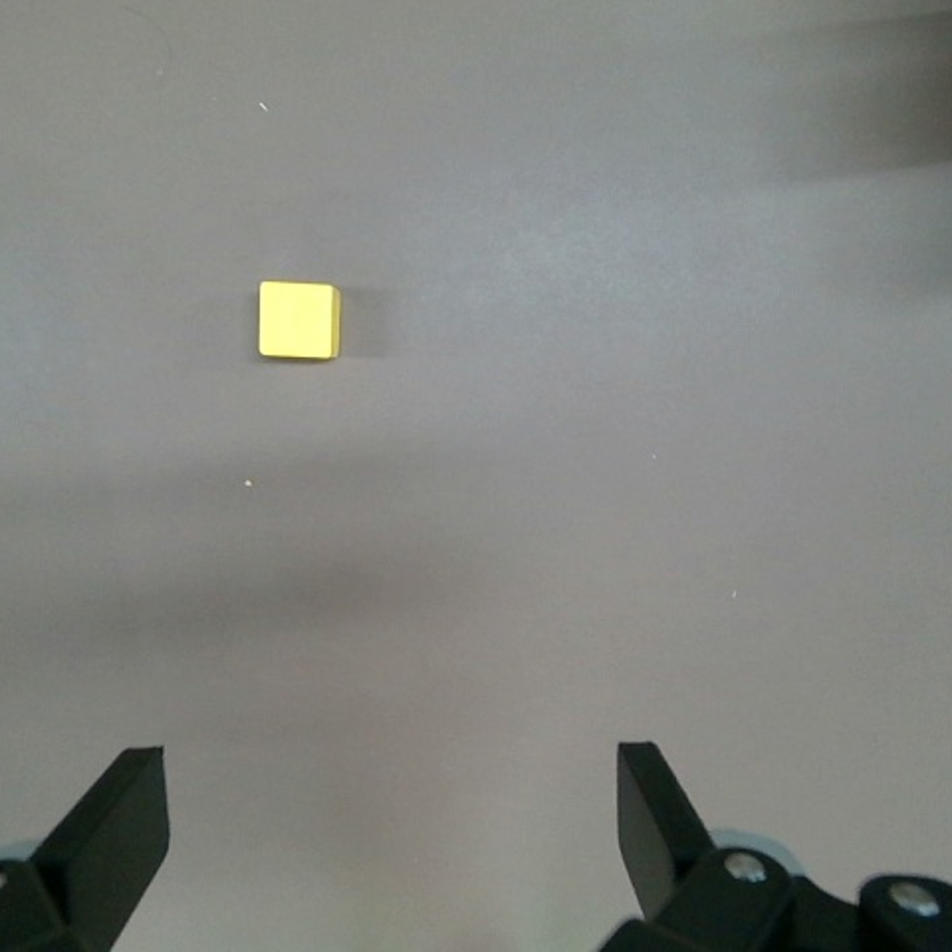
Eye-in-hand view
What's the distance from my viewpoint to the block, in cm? 52.0
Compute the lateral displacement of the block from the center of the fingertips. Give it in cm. left 8.5
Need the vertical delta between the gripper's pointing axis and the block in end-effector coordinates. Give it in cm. up 12.5
